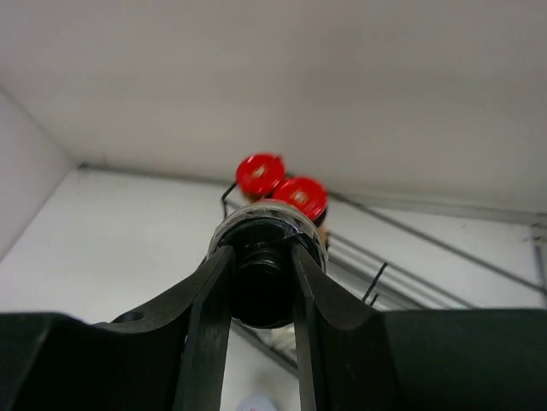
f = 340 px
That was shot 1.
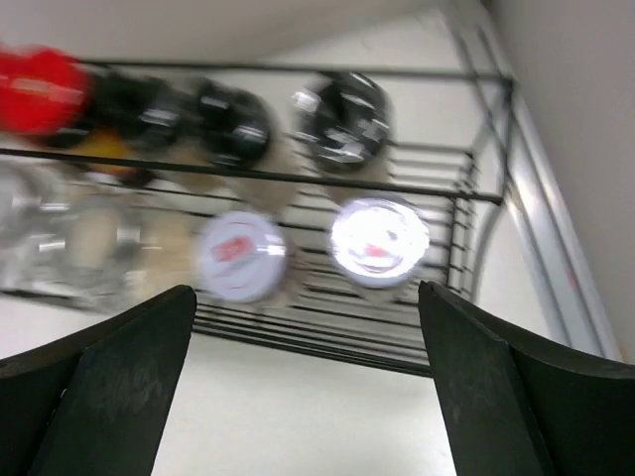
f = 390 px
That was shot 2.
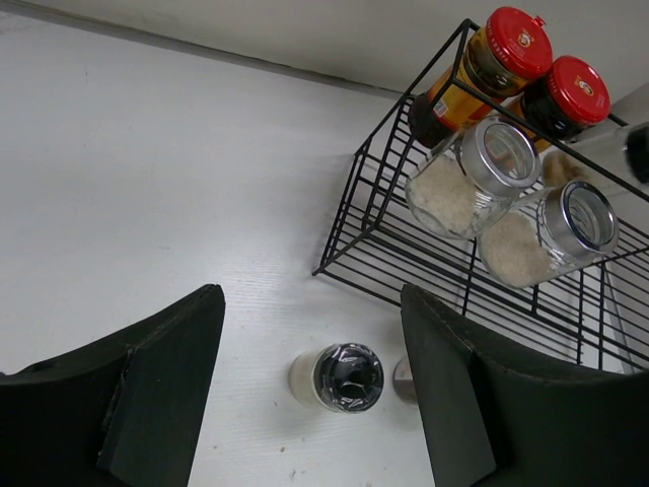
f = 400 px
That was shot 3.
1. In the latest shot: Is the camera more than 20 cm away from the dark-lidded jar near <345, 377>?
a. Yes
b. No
a
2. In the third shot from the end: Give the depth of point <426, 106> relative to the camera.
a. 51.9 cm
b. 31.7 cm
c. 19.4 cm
a
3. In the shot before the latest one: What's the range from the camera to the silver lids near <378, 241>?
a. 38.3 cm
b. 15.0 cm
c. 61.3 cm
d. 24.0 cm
d
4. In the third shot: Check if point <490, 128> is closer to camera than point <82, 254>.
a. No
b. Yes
b
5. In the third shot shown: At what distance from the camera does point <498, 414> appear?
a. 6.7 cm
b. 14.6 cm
a
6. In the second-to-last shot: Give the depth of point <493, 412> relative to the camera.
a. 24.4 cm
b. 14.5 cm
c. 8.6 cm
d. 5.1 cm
c
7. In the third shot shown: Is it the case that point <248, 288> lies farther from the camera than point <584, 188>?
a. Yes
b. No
a
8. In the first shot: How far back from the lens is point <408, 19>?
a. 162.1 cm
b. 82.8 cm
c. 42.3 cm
c
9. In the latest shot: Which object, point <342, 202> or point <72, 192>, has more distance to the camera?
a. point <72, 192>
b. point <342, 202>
b
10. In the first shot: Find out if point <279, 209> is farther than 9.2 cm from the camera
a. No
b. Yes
b
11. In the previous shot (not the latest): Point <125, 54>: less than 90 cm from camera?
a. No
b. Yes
b
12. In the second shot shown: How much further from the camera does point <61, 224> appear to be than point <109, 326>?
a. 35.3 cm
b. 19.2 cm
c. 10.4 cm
b
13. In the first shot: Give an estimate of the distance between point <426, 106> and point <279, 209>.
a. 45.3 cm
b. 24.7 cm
a
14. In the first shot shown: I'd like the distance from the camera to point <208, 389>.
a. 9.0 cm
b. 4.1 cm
a
